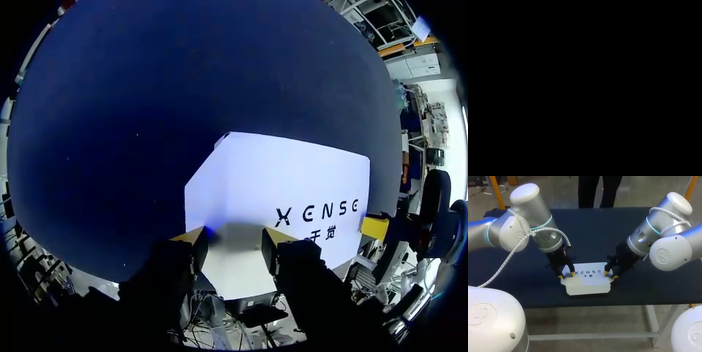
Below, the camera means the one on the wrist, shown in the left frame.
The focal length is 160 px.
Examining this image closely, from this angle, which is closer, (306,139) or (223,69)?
(223,69)

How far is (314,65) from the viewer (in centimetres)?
16.2

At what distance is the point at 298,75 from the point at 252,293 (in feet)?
0.81

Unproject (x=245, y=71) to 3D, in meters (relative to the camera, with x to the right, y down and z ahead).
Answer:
(0.011, -0.106, 0.138)

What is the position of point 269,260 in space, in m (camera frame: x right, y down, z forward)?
(0.022, 0.057, 0.086)

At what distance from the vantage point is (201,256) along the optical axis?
0.09 metres

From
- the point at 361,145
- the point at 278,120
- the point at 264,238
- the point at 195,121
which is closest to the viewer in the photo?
the point at 264,238

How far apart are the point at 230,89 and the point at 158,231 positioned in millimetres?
155

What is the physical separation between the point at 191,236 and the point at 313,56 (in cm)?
26.9

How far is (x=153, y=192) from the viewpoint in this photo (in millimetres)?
126

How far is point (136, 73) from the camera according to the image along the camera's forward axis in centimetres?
10.9

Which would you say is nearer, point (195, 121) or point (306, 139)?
point (195, 121)

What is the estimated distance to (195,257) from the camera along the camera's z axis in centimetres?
7.8

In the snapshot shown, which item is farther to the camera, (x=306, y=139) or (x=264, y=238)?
(x=306, y=139)

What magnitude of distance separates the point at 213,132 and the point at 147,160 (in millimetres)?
65

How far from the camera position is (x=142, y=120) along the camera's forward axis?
11.7 centimetres

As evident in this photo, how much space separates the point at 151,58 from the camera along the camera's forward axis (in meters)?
0.11

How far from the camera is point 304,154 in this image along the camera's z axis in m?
0.12

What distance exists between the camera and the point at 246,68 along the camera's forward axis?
0.453 ft

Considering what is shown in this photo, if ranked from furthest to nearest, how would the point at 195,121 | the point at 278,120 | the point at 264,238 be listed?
the point at 278,120 > the point at 195,121 > the point at 264,238

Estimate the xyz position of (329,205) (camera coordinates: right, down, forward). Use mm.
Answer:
(94, 32, 131)

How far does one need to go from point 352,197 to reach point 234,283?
155 millimetres

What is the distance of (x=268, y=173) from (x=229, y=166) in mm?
30
